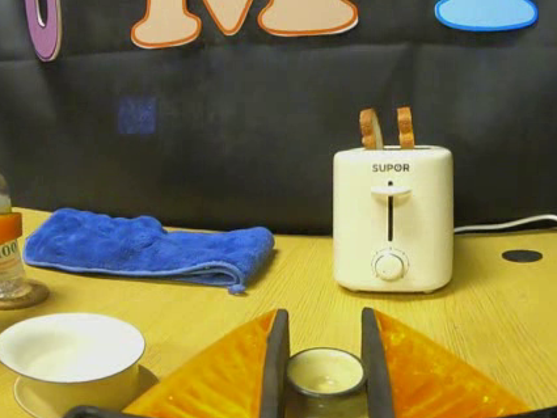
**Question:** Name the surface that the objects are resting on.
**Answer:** A light wooden table.

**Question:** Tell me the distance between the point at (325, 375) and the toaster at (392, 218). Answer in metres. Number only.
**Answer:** 0.30

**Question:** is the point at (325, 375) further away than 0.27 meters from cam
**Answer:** No

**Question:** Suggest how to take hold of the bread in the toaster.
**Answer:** Gently pinch the exposed top edge.

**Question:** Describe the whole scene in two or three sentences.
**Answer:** A cream-colored toaster with two slices of bread sticking out of the top stands on a light wooden table, with a crumpled blue cloth to its left. A white bowl and part of a bottle are at the left edge, and a gripper with orange fingers reaches in from the bottom around a small round container. Behind the table is a black backdrop with colorful letter shapes along its top.

